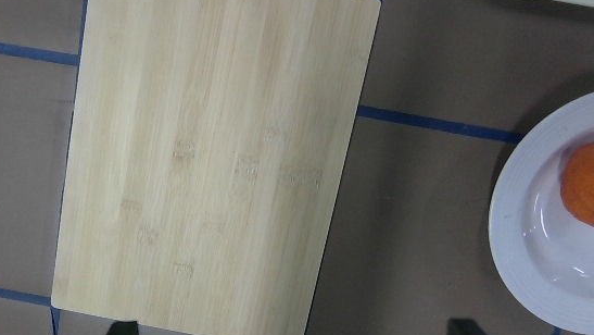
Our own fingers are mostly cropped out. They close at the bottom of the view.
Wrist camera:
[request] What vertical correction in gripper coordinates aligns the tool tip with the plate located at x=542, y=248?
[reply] down 6 cm
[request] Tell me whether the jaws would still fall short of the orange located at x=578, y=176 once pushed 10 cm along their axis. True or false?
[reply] true
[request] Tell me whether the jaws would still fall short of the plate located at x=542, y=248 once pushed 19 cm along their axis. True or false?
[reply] true
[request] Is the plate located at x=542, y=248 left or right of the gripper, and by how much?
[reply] right 25 cm
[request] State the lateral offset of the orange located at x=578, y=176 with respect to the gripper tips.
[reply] right 25 cm
